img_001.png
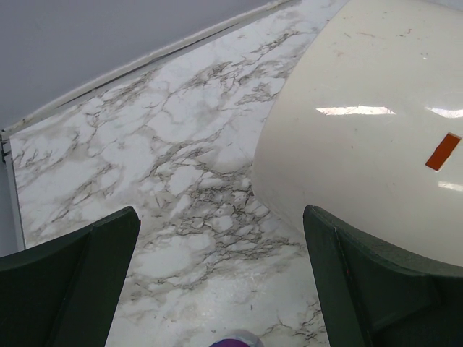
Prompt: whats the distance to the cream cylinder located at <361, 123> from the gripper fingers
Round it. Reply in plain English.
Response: It's 11 cm.

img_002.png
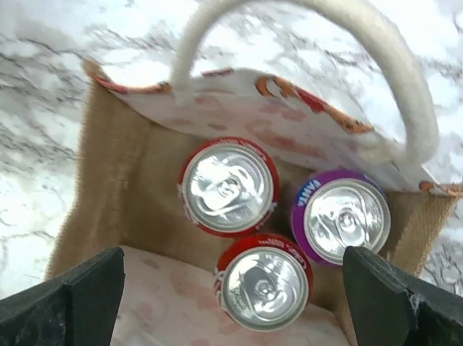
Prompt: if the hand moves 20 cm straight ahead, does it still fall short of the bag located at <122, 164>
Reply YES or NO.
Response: NO

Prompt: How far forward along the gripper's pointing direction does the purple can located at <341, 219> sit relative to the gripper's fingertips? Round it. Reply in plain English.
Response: Approximately 7 cm.

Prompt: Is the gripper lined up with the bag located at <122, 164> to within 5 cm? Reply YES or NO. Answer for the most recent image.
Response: NO

